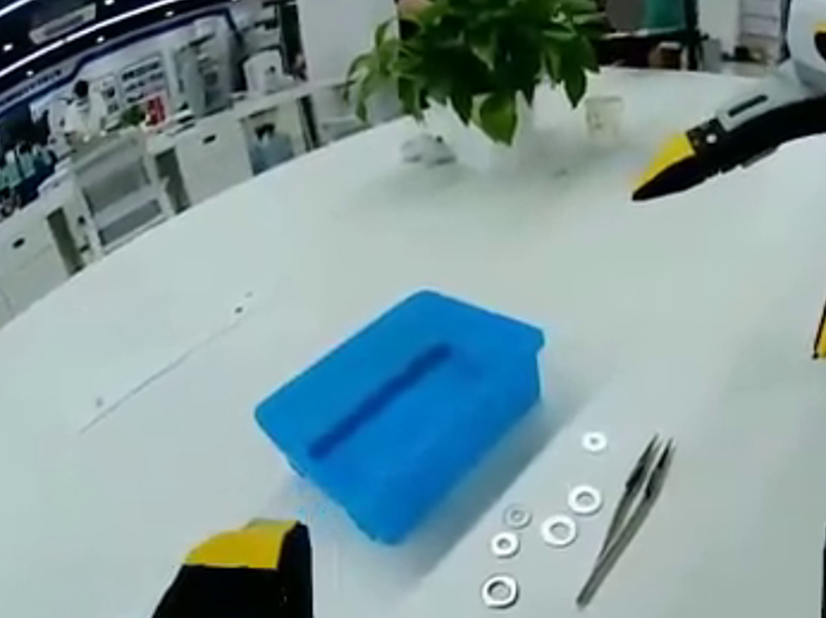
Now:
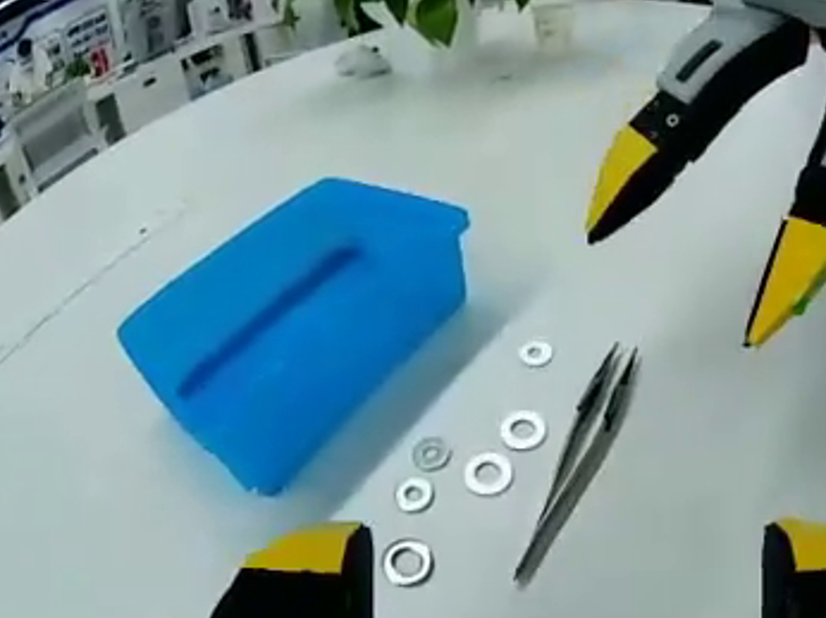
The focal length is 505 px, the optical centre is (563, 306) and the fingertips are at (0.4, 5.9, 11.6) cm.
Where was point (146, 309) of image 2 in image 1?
[279, 395]
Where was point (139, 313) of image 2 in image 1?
[273, 398]
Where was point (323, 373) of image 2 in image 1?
[439, 458]
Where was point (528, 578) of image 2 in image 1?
[587, 603]
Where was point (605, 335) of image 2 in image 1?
[648, 427]
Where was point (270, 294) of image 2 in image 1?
[378, 382]
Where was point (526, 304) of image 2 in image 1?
[588, 401]
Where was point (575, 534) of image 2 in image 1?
[621, 573]
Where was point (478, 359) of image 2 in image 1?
[551, 445]
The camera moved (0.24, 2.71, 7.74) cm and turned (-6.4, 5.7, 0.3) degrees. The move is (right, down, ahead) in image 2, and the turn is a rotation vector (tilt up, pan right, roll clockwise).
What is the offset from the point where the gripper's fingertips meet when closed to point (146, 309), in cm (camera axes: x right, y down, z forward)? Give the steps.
Same point in image 1: (279, 395)
Lens distortion: too large to triangulate
Depth by eye ≈ 19.4 cm
Right of the camera ≈ -21.4 cm
Down from the camera ≈ 0.2 cm
Offset = (right, down, depth) − fingertips = (-21.4, 0.2, 19.4) − (0.4, 5.9, 11.6) = (-21.8, -5.7, 7.8) cm
Between the fingers? no
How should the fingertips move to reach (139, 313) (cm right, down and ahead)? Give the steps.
Same point in image 1: (273, 398)
Lens distortion: too large to triangulate
Depth by eye ≈ 19.0 cm
Right of the camera ≈ -21.6 cm
Down from the camera ≈ 0.4 cm
Offset = (right, down, depth) − fingertips = (-21.6, 0.4, 19.0) − (0.4, 5.9, 11.6) = (-22.0, -5.5, 7.4) cm
Between the fingers? no
